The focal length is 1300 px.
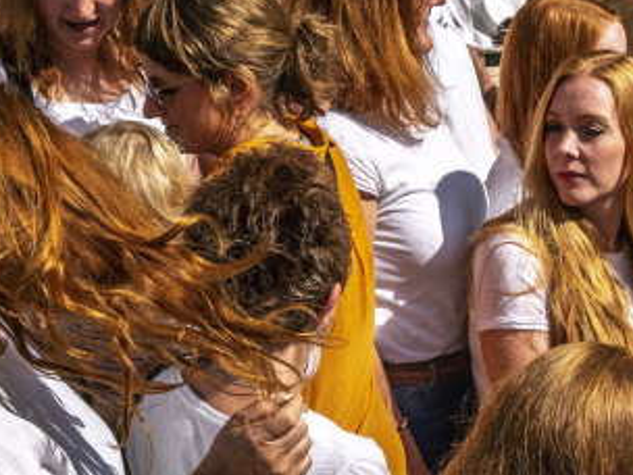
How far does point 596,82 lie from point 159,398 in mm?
1294

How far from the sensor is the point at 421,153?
3009 millimetres

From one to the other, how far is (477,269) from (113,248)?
115 cm

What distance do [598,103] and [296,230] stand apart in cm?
108

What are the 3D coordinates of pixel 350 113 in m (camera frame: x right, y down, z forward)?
(0.08, -0.28, 2.96)

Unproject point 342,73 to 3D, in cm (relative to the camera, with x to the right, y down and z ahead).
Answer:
(6, -37, 293)

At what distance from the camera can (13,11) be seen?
122 inches

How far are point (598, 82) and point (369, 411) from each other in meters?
0.93

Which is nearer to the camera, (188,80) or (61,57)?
(188,80)

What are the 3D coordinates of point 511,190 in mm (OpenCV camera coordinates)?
(475, -114, 3153)

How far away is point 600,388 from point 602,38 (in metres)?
1.89

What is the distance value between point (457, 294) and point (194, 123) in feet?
2.55

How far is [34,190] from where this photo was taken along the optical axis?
5.56 ft

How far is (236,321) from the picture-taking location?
1871 millimetres

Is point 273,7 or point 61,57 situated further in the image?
point 61,57

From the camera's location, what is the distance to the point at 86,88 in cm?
323

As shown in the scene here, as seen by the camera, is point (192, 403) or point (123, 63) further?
point (123, 63)

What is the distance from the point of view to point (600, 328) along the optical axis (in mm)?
2621

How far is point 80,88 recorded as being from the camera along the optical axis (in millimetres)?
3214

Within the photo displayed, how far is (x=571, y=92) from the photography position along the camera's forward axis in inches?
112

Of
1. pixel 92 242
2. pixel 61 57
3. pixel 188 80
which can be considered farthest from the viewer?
pixel 61 57

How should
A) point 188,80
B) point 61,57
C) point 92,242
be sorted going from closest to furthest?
point 92,242 → point 188,80 → point 61,57

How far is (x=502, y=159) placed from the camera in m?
3.24
